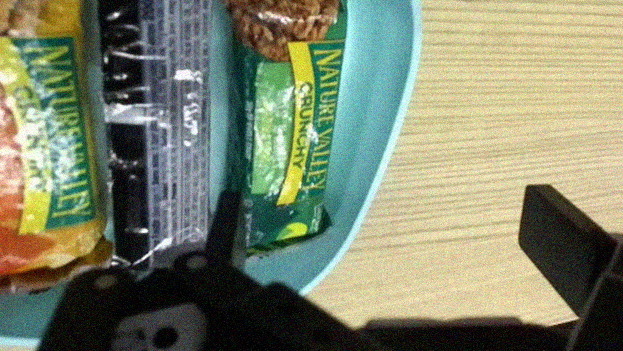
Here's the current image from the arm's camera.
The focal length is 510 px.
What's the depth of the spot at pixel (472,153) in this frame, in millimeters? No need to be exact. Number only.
278
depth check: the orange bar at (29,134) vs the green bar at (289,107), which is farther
green bar
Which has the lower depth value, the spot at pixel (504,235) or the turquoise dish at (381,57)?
turquoise dish at (381,57)
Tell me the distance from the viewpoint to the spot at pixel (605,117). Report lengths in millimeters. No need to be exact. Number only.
306
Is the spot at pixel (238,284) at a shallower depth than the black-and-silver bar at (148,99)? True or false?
true
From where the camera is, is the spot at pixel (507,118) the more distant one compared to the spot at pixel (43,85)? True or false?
true
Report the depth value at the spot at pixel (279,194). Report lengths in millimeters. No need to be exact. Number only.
205
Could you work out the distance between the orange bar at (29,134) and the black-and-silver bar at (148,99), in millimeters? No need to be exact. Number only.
37
